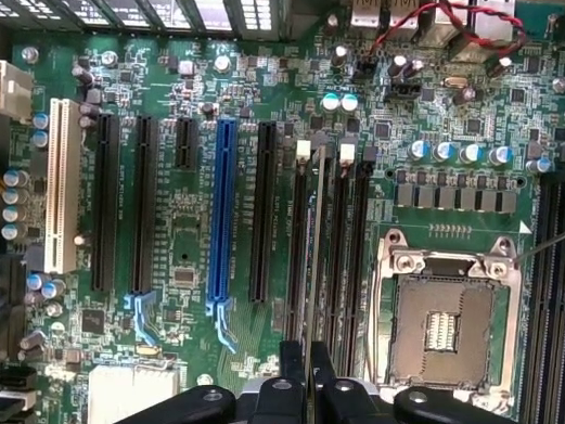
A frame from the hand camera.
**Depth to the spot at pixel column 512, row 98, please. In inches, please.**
About 8.7 in from the camera.

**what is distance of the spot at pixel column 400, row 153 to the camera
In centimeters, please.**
The camera is 22.1 cm from the spot at pixel column 400, row 153.

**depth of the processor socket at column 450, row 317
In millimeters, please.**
220 mm.

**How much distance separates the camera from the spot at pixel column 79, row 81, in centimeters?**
22.1 cm or so.

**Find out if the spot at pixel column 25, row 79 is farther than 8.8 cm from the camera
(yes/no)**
Yes

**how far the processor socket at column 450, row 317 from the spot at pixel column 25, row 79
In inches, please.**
9.8 in or so.

